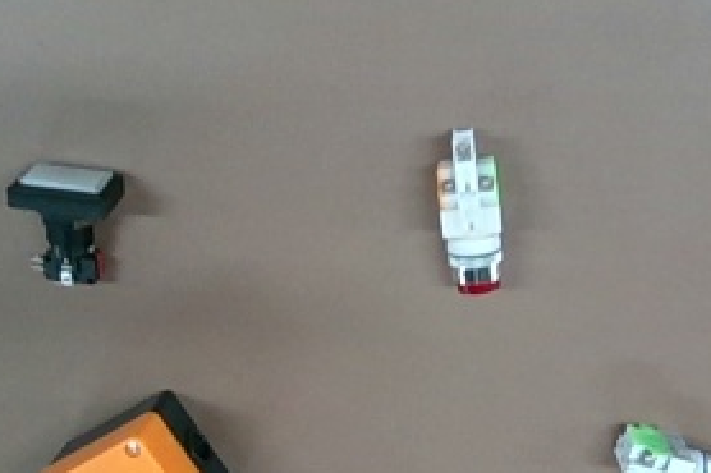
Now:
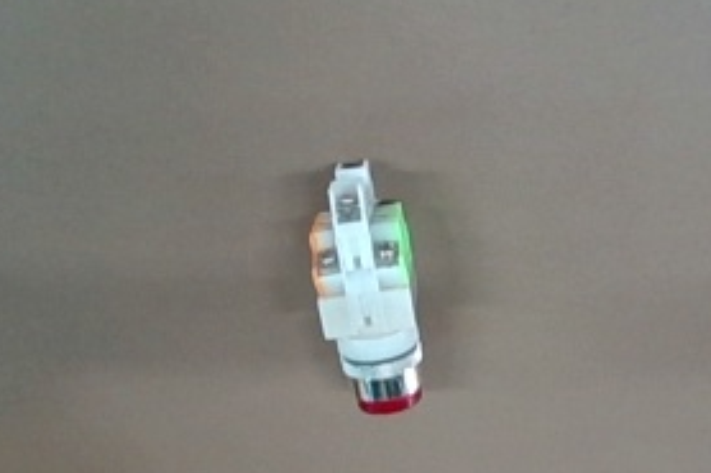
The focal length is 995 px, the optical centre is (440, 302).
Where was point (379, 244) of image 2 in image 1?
[482, 176]
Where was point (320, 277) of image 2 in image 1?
[443, 196]
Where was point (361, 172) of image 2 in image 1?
[469, 134]
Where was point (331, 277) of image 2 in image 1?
[449, 196]
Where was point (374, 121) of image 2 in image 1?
[476, 104]
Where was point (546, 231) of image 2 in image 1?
[585, 180]
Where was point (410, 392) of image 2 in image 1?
[494, 280]
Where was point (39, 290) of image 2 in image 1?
[249, 208]
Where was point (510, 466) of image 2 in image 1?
[555, 348]
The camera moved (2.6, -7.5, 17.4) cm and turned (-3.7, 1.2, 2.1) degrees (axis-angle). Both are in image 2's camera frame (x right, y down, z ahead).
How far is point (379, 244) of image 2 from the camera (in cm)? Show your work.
Match in image 1: (482, 176)
Lens distortion: small
Without the rotation = (482, 176) rotated by (3.7, -1.2, -2.1) degrees = (456, 109)
Parallax in y = 109 - 244 = -135 px
Pixels from centre = 109 - 302 = -193 px
Depth = (focal length · move down - pixels from centre · move ahead) / parallax = (995 · (-7.5) - (-193) · 17.4) / (-135) = (-7462.5 - (-3358.2)) / (-135) = -4104.3 / (-135) = 30.4 cm
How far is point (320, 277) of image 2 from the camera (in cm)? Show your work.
Match in image 1: (443, 196)
Lens distortion: small
Without the rotation = (443, 196) rotated by (3.7, -1.2, -2.1) degrees = (417, 131)
Parallax in y = 131 - 277 = -146 px
Pixels from centre = 131 - 302 = -171 px
Depth = (focal length · move down - pixels from centre · move ahead) / parallax = (995 · (-7.5) - (-171) · 17.4) / (-146) = (-7462.5 - (-2975.4)) / (-146) = -4487.1 / (-146) = 30.7 cm
